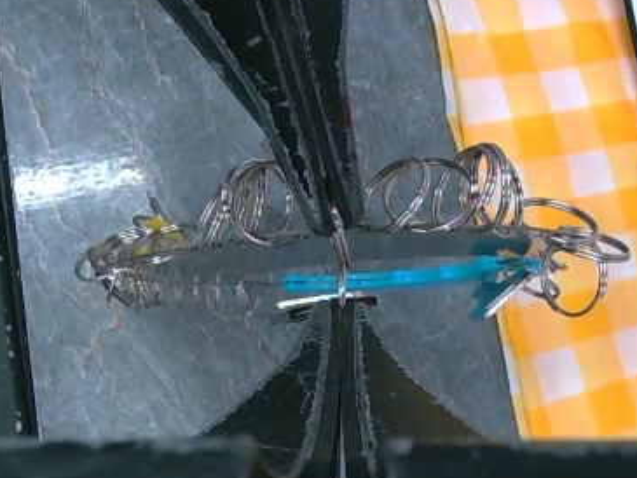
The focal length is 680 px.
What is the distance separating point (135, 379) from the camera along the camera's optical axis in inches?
12.67

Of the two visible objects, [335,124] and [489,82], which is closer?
[335,124]

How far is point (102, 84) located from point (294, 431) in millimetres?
295

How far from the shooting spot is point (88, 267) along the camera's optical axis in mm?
325

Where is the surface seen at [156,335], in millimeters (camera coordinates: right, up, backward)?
(-76, -45, -326)

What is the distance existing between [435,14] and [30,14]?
20.9 centimetres

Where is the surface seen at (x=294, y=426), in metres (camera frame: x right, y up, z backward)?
(-0.003, -0.023, -0.086)

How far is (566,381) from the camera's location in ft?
1.142

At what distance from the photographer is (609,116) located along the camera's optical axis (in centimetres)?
37.6

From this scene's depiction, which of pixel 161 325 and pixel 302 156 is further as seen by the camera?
pixel 161 325

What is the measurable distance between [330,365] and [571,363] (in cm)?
27.8

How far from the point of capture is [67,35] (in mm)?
342

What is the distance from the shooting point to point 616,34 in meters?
0.385

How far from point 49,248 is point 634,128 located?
31.7cm

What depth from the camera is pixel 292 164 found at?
142 millimetres

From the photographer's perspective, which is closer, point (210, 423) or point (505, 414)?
point (210, 423)

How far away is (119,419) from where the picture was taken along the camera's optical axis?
31.8 centimetres
